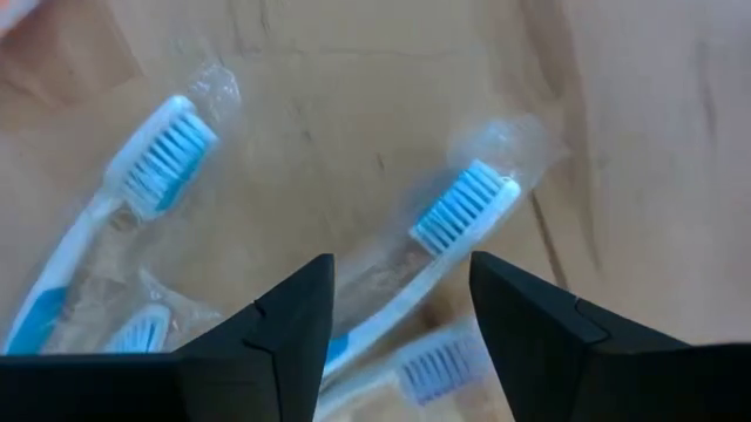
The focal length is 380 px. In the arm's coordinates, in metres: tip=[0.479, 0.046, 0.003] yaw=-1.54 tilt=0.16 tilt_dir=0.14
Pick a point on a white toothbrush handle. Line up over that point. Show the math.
White toothbrush handle: pixel (61, 265)
Spot straight below the gripper: (410, 271)
Error right in the picture: about -0.098 m
Error up in the picture: about 0.002 m
Picture right, in the arm's axes = (cos(yaw), sin(yaw)) = (cos(-1.54), sin(-1.54)) = (0.031, -1.000)
Picture up, in the arm's axes = (-sin(yaw), cos(yaw)) = (1.000, 0.031)
Move = error right * picture right + error up * picture up = -0.098 * (0.031, -1.000) + 0.002 * (1.000, 0.031) = (-0.001, 0.098) m
Target = tip + move = (0.479, 0.046) + (-0.001, 0.098) = (0.478, 0.144) m
Length of the move = sqrt((-0.001)^2 + 0.098^2) = 0.098 m
Already lined up (within 0.02 m)? 0.098 >= 0.02, so no
